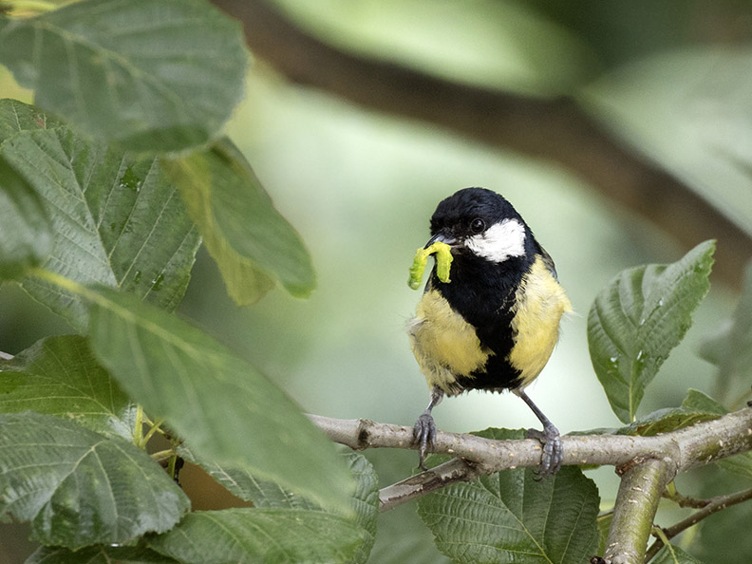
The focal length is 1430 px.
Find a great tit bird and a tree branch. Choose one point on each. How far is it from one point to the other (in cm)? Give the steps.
Great tit bird: pixel (488, 311), depth ≈ 58.8 cm
Tree branch: pixel (575, 447), depth ≈ 45.2 cm
Difference in the image plane ≈ 4.7 cm
Depth difference = 58.8 - 45.2 = 13.6 cm
Total distance = sqrt(difference in the image plane^2 + depth difference^2) = sqrt(4.7^2 + 13.6^2) = 14.4 cm
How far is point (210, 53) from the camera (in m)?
0.347
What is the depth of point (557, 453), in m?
0.451
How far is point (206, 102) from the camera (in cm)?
34.0
